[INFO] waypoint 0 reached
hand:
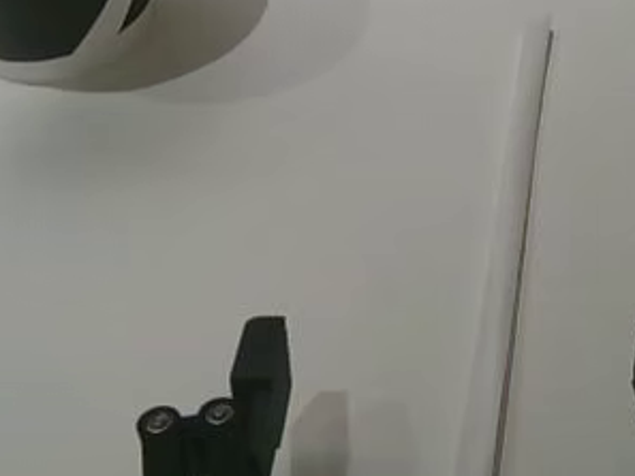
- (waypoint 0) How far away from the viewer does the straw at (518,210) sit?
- From where the picture was taken, the straw at (518,210) is about 0.237 m away.
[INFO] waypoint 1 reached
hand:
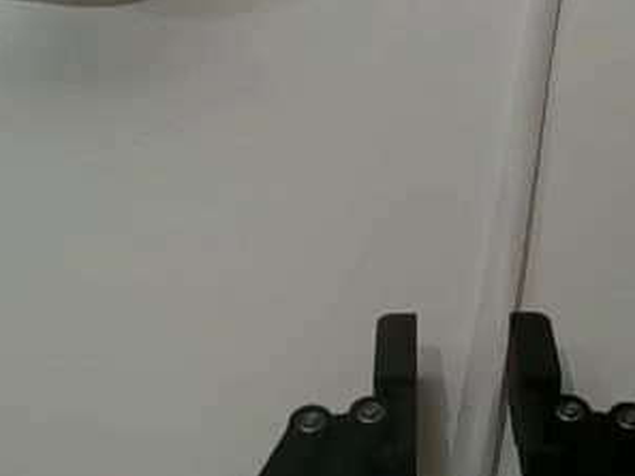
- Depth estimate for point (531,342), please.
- From the lens, point (531,342) is about 0.167 m away.
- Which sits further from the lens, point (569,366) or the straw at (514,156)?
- When the straw at (514,156) and point (569,366) are compared by camera distance, the farther is the straw at (514,156).
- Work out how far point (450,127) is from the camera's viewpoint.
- The camera sees point (450,127) at a depth of 0.220 m.
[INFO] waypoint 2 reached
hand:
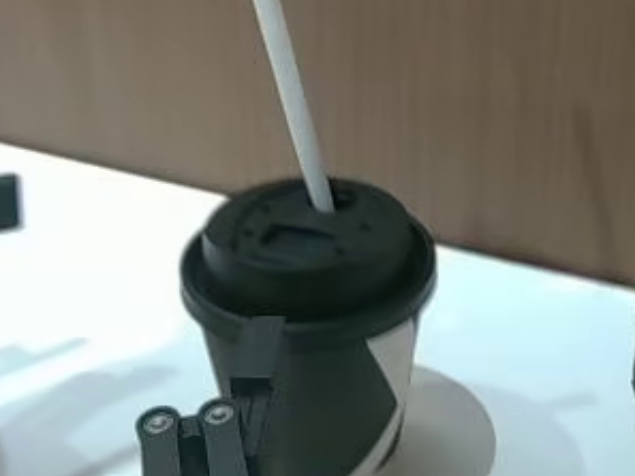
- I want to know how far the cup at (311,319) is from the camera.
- In camera coordinates, the cup at (311,319) has a depth of 0.266 m.
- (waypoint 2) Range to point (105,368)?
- Point (105,368) sits 0.423 m from the camera.
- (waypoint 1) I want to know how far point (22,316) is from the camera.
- The camera's distance to point (22,316) comes out to 0.201 m.
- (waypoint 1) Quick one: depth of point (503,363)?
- The photo places point (503,363) at a depth of 0.182 m.
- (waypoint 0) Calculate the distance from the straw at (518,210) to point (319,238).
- Straight-line distance, the straw at (518,210) to point (319,238): 0.057 m.
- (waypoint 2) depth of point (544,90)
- Point (544,90) lies at roughly 0.400 m from the camera.
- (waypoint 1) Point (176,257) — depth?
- The distance between the lens and point (176,257) is 0.206 m.
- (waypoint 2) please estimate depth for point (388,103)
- Point (388,103) appears at a camera distance of 0.450 m.
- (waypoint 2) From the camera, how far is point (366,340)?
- The depth at point (366,340) is 0.274 m.
